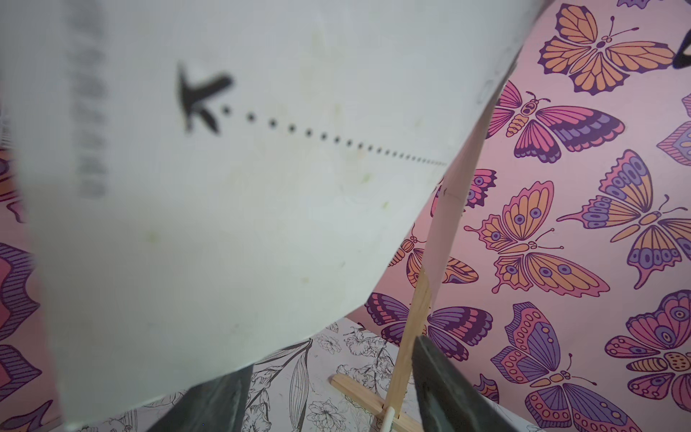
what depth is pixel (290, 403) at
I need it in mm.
404mm
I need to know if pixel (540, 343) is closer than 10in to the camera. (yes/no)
no
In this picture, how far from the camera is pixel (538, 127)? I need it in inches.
21.5in
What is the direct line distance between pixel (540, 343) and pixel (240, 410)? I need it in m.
0.713m
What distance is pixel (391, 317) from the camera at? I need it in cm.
71.0cm
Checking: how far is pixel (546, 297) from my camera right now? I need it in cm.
54.0cm
